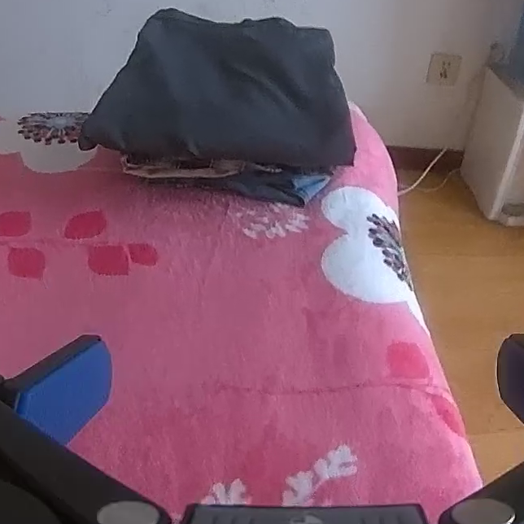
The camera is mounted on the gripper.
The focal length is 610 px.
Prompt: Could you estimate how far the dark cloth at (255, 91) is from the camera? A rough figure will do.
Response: 665mm

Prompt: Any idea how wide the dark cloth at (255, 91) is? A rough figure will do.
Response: 261mm

